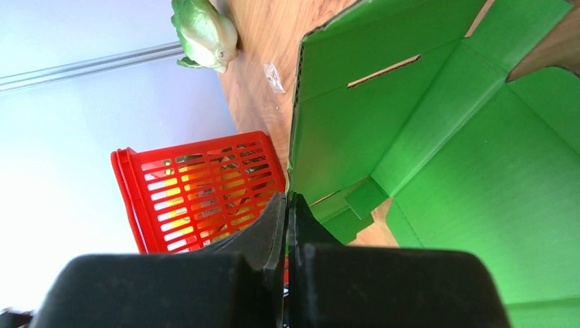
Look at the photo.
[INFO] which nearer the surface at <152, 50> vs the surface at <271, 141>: The surface at <271, 141>.
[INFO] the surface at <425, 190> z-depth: 16.8cm.
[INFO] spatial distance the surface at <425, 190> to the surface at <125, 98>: 94.5cm.
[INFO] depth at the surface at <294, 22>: 27.8cm.
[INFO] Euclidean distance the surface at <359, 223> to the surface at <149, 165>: 36.7cm.
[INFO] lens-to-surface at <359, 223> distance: 21.1cm.
